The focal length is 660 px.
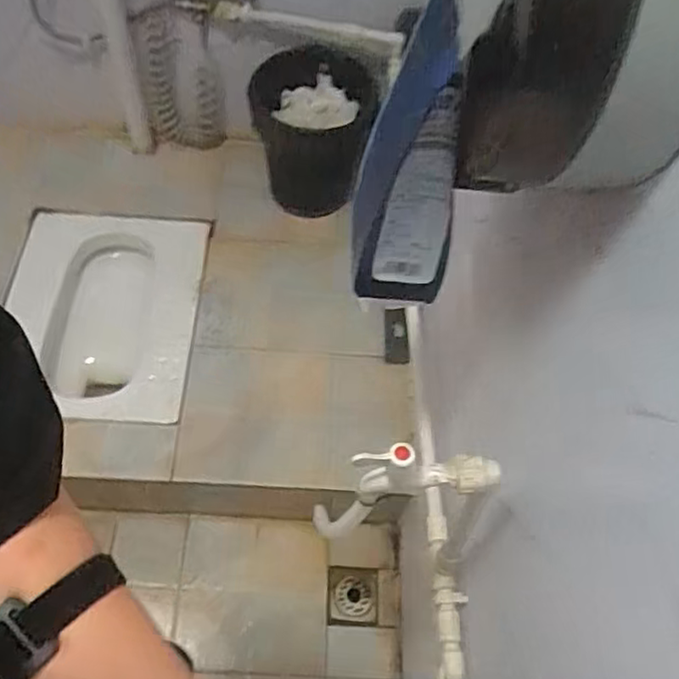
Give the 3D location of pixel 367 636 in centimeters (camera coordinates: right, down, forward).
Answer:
(5.6, 58.9, 130.7)

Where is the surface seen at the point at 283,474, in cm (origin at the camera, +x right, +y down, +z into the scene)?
(-10.6, 25.6, 124.6)

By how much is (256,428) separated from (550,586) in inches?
23.94

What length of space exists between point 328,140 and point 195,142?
41.2 cm

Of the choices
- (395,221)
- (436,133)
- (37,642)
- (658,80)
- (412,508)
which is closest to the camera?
(37,642)

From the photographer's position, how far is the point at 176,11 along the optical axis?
53.34 inches

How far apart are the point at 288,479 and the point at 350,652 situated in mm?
373

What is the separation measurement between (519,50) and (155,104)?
4.170 feet

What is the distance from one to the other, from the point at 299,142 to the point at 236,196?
246 mm

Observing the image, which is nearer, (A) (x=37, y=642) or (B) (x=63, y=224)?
(A) (x=37, y=642)

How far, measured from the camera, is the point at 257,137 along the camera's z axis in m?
1.507

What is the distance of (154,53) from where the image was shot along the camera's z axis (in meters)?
1.450

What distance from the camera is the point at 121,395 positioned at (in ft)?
4.348

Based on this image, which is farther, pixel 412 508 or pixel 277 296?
pixel 277 296

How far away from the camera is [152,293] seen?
1.507 meters

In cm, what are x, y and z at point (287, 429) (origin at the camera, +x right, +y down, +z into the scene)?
(-10.5, 17.8, 131.3)

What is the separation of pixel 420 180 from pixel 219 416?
0.842 metres

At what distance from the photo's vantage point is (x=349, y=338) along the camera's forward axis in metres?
1.423

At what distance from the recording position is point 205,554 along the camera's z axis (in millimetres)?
1364

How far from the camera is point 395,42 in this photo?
1350mm

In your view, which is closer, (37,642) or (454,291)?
(37,642)

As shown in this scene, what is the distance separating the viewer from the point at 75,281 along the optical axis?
5.078 feet

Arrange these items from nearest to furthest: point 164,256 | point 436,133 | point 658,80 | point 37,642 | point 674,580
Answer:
1. point 37,642
2. point 658,80
3. point 436,133
4. point 674,580
5. point 164,256
